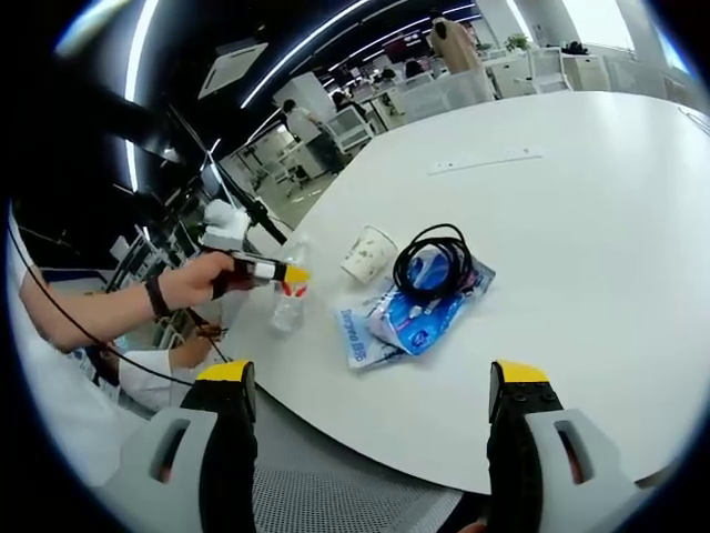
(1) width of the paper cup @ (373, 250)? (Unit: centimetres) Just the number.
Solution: 6.0
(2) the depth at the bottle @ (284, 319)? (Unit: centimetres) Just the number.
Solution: 42.2
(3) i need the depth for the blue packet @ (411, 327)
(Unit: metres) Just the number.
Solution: 0.264
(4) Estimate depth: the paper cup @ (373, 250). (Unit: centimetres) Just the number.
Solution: 36.3
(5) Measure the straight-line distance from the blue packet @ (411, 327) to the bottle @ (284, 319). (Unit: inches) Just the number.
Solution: 10.4
